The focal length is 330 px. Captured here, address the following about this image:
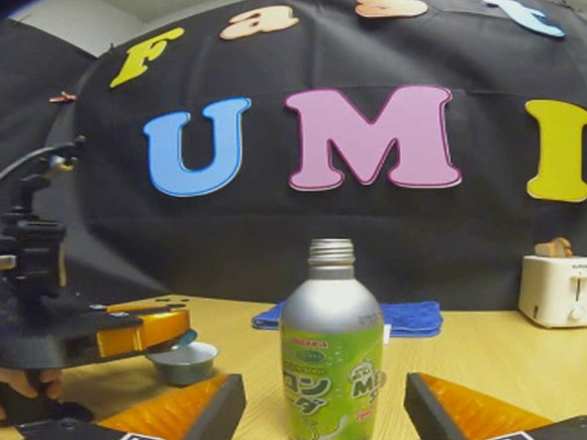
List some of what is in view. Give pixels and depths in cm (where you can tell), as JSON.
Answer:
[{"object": "water bottle", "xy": [331, 363]}, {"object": "small grey-teal teacup", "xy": [186, 363], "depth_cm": 28.4}]

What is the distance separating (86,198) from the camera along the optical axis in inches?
29.70

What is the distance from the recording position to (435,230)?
600 mm

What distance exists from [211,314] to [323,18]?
0.825 m

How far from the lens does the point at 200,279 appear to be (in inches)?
30.76

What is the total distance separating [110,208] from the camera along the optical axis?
74.9 centimetres

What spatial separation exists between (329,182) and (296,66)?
32.2cm

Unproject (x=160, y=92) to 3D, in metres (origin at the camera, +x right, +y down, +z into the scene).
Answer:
(-0.354, -0.390, 0.736)

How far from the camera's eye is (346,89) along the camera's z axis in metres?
0.629

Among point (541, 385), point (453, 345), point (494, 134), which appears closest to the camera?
point (541, 385)

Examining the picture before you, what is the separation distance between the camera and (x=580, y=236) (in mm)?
473

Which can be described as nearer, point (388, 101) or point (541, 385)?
point (541, 385)

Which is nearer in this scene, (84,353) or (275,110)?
(84,353)

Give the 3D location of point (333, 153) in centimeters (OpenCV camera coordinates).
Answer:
(8.1, -15.6, 64.8)

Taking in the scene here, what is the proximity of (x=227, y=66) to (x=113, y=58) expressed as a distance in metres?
0.452

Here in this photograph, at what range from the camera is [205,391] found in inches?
4.74

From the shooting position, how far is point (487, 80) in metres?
0.528

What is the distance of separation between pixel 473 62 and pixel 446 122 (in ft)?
0.624
